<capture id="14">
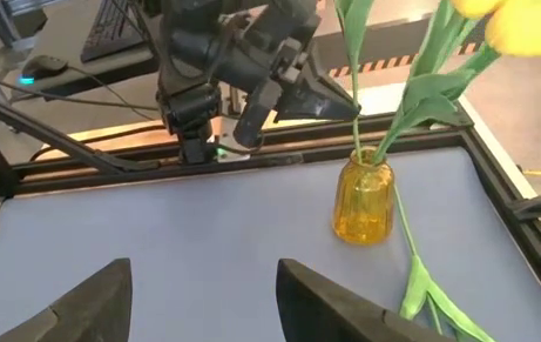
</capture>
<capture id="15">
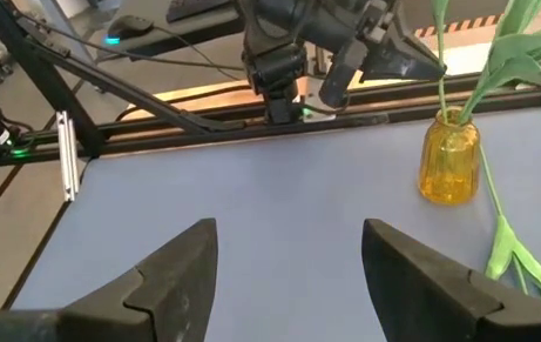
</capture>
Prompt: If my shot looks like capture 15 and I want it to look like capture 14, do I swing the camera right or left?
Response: right

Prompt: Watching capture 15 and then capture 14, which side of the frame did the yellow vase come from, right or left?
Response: right

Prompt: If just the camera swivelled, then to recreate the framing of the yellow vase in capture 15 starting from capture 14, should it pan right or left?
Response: left

